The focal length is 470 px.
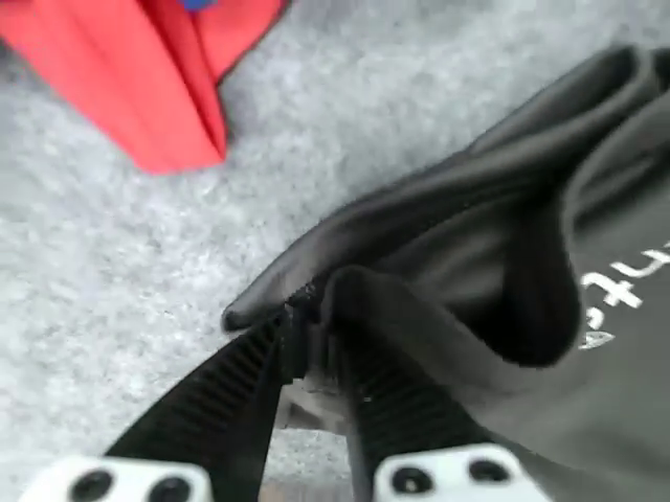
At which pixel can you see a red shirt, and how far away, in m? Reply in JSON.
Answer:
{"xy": [136, 73], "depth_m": 0.101}

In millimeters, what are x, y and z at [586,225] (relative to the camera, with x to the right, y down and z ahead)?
(66, -6, 120)

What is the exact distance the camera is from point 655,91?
106 mm

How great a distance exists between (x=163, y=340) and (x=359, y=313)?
0.071 meters

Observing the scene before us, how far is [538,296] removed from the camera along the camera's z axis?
12.3cm

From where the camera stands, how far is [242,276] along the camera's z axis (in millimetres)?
142

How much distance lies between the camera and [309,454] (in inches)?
7.66

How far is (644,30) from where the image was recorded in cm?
10.0

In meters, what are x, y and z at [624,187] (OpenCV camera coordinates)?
(0.073, -0.015, 0.116)

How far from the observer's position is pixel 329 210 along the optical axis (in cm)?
12.8

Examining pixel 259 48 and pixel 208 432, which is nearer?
pixel 208 432

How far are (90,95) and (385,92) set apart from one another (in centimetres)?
6.5

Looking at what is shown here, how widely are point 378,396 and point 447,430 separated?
0.048ft

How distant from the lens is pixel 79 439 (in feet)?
0.632

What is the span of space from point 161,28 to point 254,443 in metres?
0.086

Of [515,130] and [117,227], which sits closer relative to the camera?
[515,130]

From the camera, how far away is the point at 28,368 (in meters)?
0.169

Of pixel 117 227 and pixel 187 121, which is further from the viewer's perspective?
pixel 117 227
